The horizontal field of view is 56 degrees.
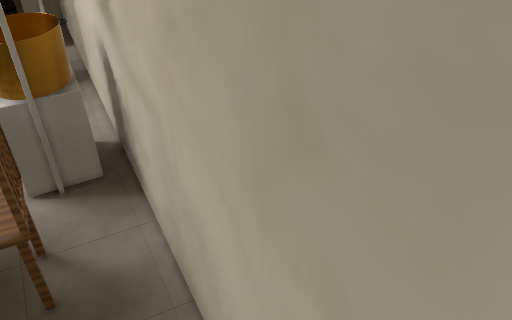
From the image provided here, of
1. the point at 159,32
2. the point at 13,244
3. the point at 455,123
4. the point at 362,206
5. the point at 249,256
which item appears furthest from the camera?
the point at 13,244

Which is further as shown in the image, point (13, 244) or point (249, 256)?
point (13, 244)

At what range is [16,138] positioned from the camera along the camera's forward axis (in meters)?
2.610

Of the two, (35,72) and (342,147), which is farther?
(35,72)

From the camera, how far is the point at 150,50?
1529 millimetres

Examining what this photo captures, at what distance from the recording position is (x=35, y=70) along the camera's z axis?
8.128ft

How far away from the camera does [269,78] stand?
758 mm

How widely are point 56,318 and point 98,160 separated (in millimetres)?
1030

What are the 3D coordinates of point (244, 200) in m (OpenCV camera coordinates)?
(-0.025, 0.089, 1.064)

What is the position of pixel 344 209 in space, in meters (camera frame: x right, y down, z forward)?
(0.120, 0.067, 0.655)

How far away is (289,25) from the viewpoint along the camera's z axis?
2.132 feet

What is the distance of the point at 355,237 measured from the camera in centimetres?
64.9

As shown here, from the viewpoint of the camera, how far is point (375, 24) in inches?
19.12

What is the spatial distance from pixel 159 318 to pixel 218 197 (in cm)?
110.1

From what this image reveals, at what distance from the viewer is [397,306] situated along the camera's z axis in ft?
1.972

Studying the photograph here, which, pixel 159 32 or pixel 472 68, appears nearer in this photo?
pixel 472 68

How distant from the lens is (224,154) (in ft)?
3.623

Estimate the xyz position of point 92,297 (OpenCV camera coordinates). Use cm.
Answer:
(-75.6, 63.5, 223.5)

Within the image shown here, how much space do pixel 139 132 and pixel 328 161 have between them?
5.822 ft

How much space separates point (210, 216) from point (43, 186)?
1.796 m

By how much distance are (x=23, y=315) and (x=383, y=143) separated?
2.141 metres

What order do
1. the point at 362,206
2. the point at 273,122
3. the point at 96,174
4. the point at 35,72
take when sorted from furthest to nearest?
the point at 96,174 → the point at 35,72 → the point at 273,122 → the point at 362,206

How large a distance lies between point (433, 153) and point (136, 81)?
5.442 ft
